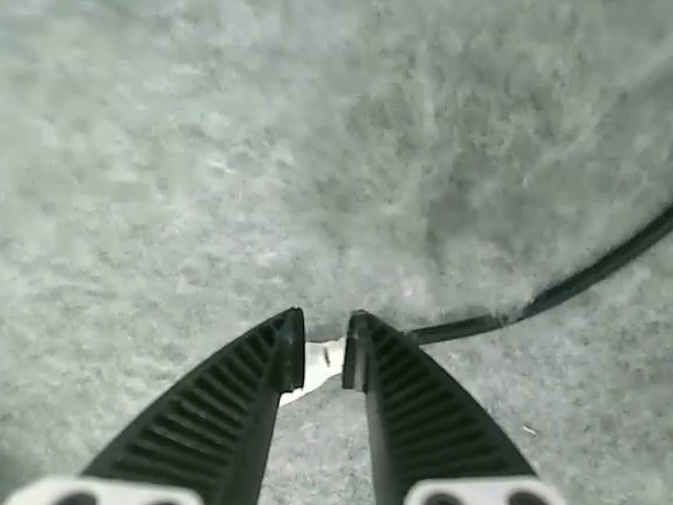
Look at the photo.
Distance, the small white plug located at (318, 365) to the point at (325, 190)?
55 millimetres

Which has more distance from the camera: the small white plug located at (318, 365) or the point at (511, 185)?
the small white plug located at (318, 365)

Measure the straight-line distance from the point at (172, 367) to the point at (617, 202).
141 millimetres

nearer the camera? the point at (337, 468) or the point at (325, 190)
the point at (325, 190)

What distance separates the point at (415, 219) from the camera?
146 millimetres

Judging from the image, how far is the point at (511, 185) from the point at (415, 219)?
26 millimetres

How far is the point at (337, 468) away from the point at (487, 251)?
90 millimetres

